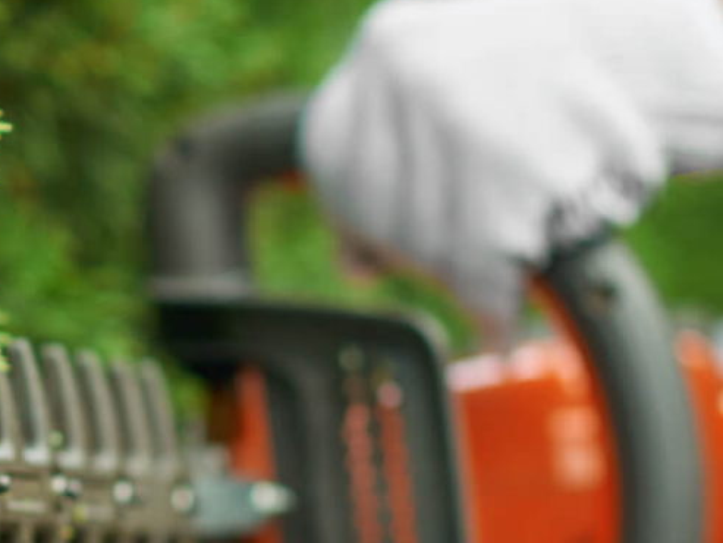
[request] What's the depth to the blade teeth at 98,411?
[reply] Seen from the camera, the blade teeth at 98,411 lies at a depth of 51.5 cm.
